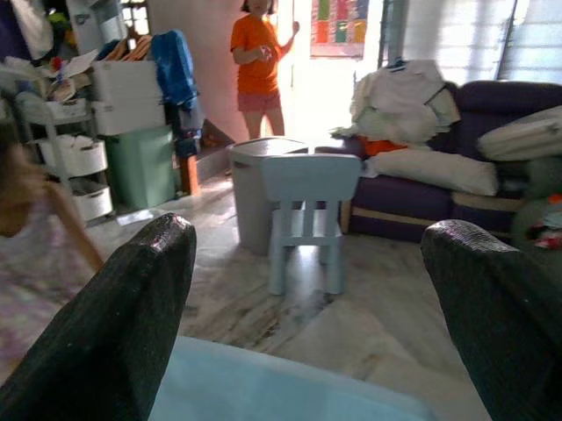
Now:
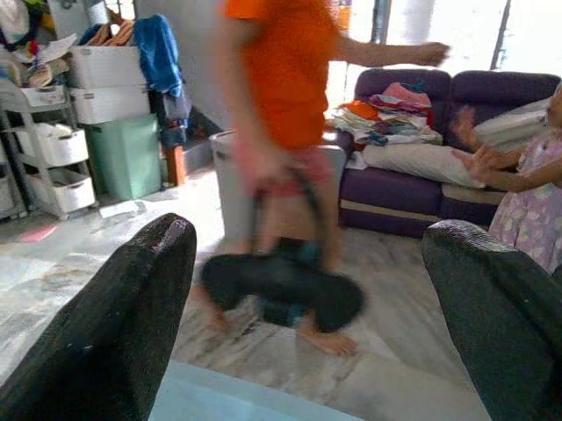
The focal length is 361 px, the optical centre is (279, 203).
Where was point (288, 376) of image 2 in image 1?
hidden
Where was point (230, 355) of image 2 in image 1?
hidden
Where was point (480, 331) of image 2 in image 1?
on the gripper
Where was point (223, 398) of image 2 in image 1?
[280, 378]
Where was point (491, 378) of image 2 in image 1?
on the gripper
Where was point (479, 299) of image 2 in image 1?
on the gripper
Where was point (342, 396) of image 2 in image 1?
hidden
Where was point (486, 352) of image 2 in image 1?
on the gripper
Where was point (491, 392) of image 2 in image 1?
on the gripper
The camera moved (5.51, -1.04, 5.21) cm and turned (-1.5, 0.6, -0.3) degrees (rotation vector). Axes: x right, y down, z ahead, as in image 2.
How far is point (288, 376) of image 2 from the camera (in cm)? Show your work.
In image 1: hidden, so can't triangulate
Estimated depth: about 116.2 cm
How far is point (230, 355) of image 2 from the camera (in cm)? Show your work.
In image 1: hidden, so can't triangulate
Estimated depth: about 123.9 cm
